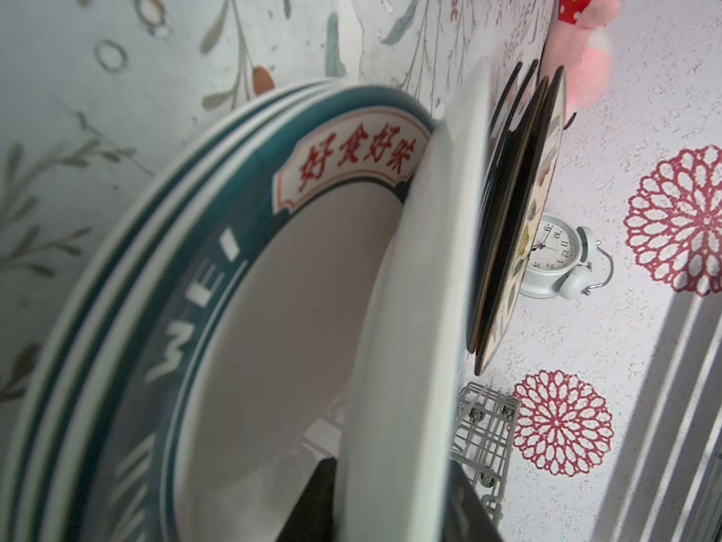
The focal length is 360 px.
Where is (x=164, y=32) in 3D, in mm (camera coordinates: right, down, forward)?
(-39, -44, 75)

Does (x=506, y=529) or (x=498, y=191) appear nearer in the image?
(x=498, y=191)

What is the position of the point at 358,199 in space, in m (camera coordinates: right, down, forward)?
(0.000, -0.021, 0.112)

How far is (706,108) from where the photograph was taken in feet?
1.615

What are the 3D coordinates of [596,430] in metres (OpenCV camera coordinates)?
(0.396, 0.250, 0.561)

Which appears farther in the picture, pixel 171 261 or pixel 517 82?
pixel 517 82

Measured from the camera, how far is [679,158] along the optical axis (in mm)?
508

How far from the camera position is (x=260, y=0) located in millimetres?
91

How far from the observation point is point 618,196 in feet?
1.795

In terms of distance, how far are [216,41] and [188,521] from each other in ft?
0.336

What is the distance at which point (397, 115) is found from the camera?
0.105 m

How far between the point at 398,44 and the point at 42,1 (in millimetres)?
123

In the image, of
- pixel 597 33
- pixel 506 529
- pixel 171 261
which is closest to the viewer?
pixel 171 261

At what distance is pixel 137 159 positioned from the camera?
7.7 centimetres

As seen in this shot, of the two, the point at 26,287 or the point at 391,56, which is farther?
the point at 391,56

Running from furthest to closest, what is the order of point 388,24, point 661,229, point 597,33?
point 661,229 > point 597,33 > point 388,24

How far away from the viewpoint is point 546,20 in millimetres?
414

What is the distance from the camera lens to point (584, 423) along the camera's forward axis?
1.868ft

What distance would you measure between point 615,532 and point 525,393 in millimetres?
242

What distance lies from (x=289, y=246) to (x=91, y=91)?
45 mm

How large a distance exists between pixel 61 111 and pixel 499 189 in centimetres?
23.7

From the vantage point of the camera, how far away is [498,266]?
0.246 m
